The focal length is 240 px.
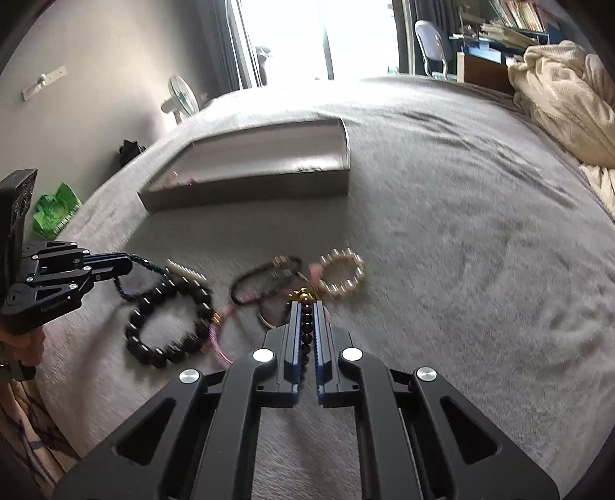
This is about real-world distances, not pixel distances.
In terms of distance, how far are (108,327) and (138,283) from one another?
2.36 inches

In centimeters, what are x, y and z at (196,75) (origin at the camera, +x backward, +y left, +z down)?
(-171.1, 109.4, -178.6)

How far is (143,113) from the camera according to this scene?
127.4 cm

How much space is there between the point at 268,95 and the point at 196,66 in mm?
1866

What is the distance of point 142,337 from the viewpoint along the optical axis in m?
0.155

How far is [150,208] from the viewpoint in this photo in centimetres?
29.1

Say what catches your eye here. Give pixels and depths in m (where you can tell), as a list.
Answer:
- fan (181, 96): 1.332 m
- pink bracelet (214, 333)
- dark purple bead bracelet (306, 327)
- pearl ring clip (342, 275)

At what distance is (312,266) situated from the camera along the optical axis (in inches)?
7.31

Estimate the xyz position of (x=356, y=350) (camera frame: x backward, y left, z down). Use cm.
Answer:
(-8.1, -1.9, 3.6)

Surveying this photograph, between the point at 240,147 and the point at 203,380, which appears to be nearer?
the point at 203,380

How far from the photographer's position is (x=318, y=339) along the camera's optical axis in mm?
91

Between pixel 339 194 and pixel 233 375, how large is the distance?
22.2 cm

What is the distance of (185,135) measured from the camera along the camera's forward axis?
57.7 cm

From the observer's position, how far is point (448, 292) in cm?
15.4

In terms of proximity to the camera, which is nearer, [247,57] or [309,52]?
[247,57]

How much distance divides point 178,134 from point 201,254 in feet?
2.015

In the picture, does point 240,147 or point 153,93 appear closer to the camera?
point 240,147

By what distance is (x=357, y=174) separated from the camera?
10.92 inches
